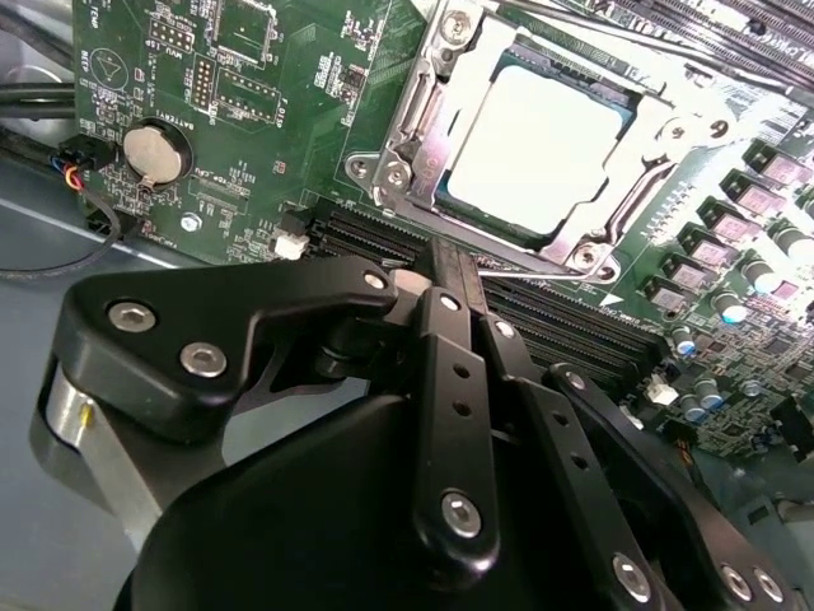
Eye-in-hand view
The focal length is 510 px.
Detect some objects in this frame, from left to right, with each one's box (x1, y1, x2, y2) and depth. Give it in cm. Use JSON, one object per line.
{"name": "black cable", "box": [0, 6, 74, 71], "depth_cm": 17.0}
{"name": "black cable", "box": [0, 102, 75, 120], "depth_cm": 17.9}
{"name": "black cable", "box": [0, 83, 75, 103], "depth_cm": 17.6}
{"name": "black cable", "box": [0, 188, 122, 281], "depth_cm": 16.7}
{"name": "black cable", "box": [0, 126, 57, 171], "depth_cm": 19.5}
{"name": "black cable", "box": [0, 143, 64, 183], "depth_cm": 19.9}
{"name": "green motherboard", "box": [74, 0, 814, 456], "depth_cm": 15.9}
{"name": "silver CPU processor", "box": [346, 0, 707, 284], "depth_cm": 14.9}
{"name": "silver cylindrical capacitor", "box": [672, 327, 696, 356], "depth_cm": 18.4}
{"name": "silver cylindrical capacitor", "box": [680, 395, 708, 424], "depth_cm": 20.5}
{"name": "silver cylindrical capacitor", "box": [694, 378, 724, 411], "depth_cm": 19.7}
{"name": "silver cylindrical capacitor", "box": [711, 291, 749, 325], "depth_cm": 17.4}
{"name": "silver cylindrical capacitor", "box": [740, 379, 763, 397], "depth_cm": 20.0}
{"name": "silver cylindrical capacitor", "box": [742, 260, 782, 295], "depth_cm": 16.4}
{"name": "silver cylindrical capacitor", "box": [775, 228, 814, 265], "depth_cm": 15.6}

